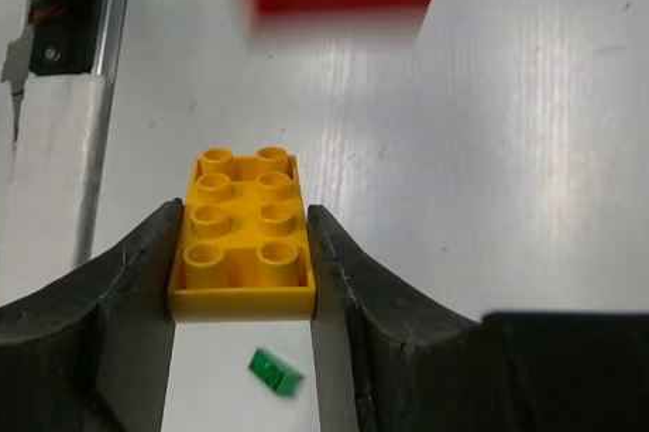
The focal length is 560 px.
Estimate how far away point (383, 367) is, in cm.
4.9
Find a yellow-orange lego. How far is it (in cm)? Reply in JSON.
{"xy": [243, 253], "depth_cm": 12.9}
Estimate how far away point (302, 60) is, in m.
0.425
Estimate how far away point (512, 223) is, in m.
0.340
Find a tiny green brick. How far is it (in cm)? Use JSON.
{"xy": [280, 377], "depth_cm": 35.7}
